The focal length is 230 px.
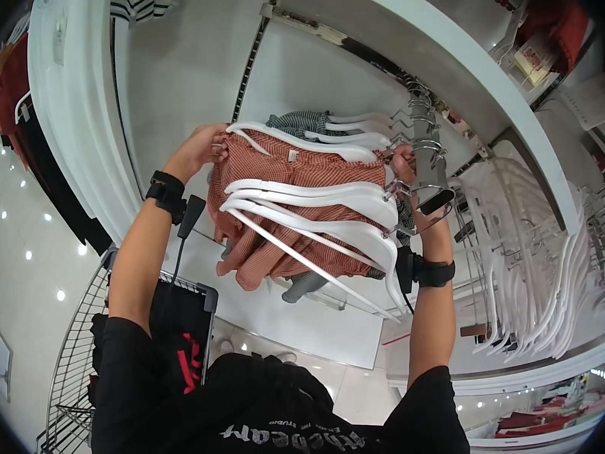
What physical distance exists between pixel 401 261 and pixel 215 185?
377mm

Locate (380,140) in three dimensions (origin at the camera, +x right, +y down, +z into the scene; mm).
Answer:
(129, -144, 352)

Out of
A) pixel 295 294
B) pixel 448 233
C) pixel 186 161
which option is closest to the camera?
pixel 448 233

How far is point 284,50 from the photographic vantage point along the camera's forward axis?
39.5 cm

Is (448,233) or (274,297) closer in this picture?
(448,233)

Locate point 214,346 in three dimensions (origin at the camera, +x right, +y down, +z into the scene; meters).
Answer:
(-0.506, 0.682, 1.135)

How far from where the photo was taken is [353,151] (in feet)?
1.034

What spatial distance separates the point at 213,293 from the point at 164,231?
1.057 ft

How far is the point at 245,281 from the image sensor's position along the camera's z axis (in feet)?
2.143

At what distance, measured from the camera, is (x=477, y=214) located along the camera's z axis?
0.367 meters

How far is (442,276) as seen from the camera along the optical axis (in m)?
0.275

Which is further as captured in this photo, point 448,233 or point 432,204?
point 448,233

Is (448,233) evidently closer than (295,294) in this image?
Yes

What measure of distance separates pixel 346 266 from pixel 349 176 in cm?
22.0

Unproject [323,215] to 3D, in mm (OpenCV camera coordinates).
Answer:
(38, -22, 422)

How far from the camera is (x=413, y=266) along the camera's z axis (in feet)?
1.024

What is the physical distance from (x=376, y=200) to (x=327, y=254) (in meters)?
0.221

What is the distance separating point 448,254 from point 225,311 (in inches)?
43.93

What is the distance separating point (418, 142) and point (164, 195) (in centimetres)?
32.9

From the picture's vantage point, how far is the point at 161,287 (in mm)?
600

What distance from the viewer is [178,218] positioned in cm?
31.4

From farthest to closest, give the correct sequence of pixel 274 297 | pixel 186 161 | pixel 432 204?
1. pixel 274 297
2. pixel 186 161
3. pixel 432 204

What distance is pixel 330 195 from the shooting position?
0.993ft
